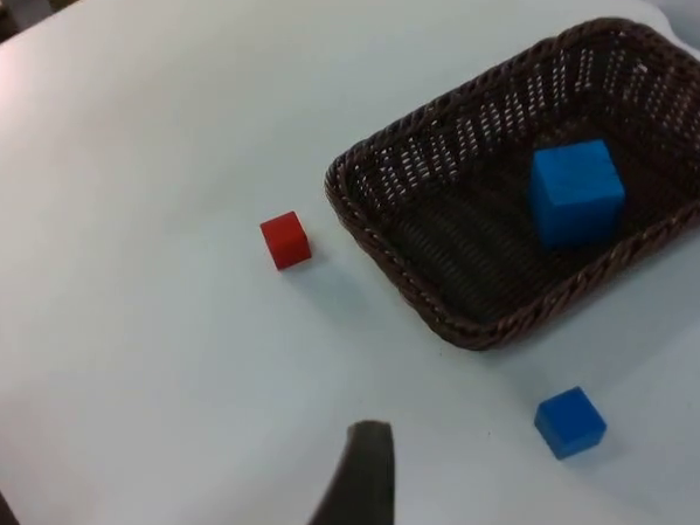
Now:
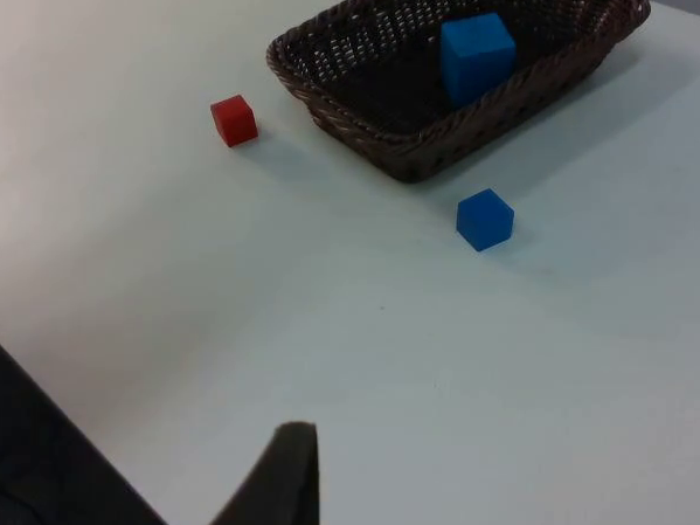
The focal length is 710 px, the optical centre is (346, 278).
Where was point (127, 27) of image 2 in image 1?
[177, 86]
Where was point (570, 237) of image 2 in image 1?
[672, 453]
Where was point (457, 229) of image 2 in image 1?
[535, 424]
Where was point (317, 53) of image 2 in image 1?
[384, 169]
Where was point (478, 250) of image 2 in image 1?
[558, 458]
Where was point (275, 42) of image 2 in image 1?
[335, 166]
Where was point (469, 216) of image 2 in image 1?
[551, 421]
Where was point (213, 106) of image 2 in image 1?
[264, 226]
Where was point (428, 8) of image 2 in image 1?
[519, 106]
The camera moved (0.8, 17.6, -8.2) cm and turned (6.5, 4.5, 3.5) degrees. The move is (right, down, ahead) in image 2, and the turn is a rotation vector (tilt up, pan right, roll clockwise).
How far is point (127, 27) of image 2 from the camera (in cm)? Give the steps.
In image 1: (177, 86)
Lens distortion: small
With the camera's turn undone = (177, 86) rotated by (-6.5, -4.5, -3.5) degrees = (112, 179)
Shift in y = 179 - 27 = 152 px
Pixels from centre = 179 - 278 = -99 px
Depth = (focal length * move down - pixels from centre * move ahead) / shift = (710 * 17.6 - (-99) * (-8.2)) / 152 = (12496 - 811.8) / 152 = 11684.2 / 152 = 76.9 cm
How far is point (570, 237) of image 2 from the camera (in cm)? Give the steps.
In image 1: (672, 453)
Lens distortion: small
With the camera's turn undone = (672, 453) rotated by (-6.5, -4.5, -3.5) degrees = (629, 515)
Shift in y = 515 - 237 = 278 px
Pixels from centre = 515 - 278 = 237 px
Depth = (focal length * move down - pixels from centre * move ahead) / shift = (710 * 17.6 - 237 * (-8.2)) / 278 = (12496 - (-1943.4)) / 278 = 14439.4 / 278 = 51.9 cm
